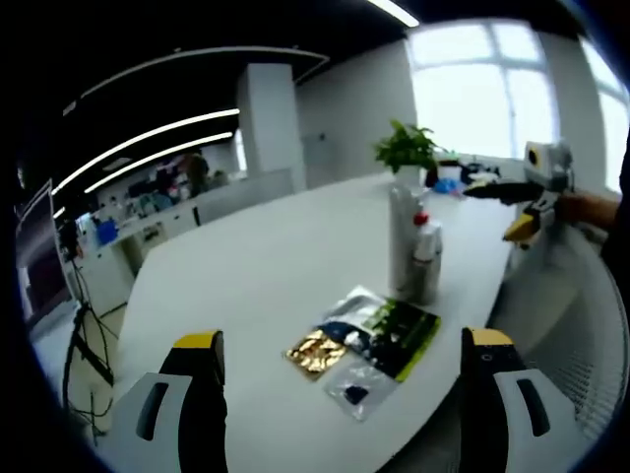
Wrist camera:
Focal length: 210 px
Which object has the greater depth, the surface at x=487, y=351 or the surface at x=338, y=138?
The surface at x=338, y=138.
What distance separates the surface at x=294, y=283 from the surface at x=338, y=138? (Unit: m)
3.006 m.
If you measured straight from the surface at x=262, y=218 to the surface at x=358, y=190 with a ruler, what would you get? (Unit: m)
0.539 m.
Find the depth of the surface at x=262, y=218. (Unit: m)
0.868 m.
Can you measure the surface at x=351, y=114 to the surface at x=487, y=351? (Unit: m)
3.137 m.
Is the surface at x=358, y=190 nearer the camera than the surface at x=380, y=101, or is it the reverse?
The surface at x=358, y=190.
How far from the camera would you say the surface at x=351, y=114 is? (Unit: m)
2.582 m.
